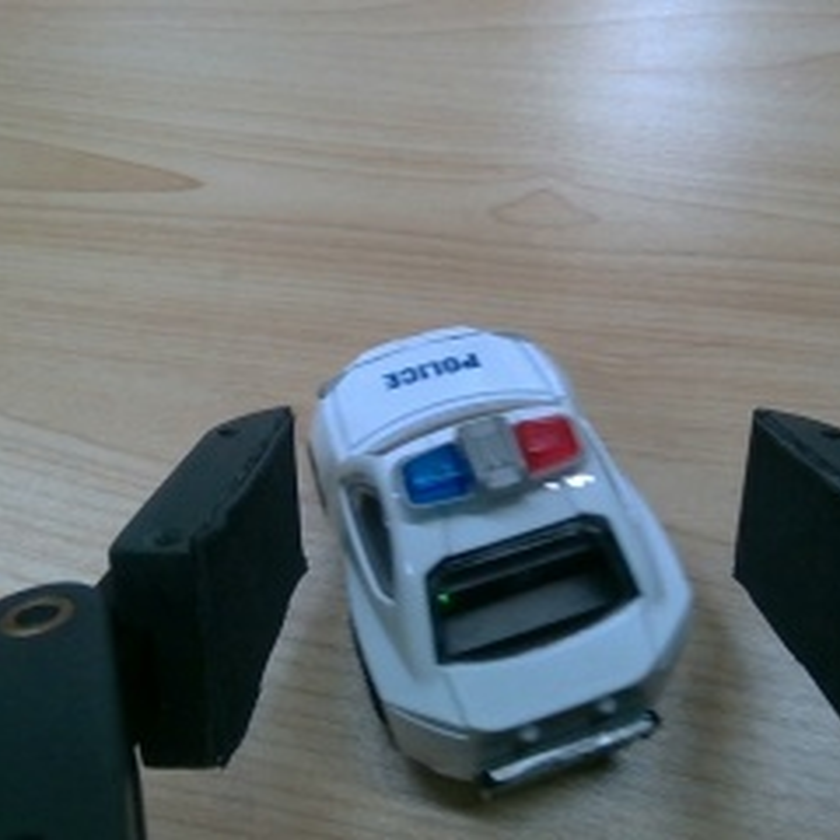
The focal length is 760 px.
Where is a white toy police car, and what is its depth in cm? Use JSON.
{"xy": [502, 540], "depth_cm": 8.5}
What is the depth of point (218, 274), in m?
0.15
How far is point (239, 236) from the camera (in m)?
0.15
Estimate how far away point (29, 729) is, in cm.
5.4
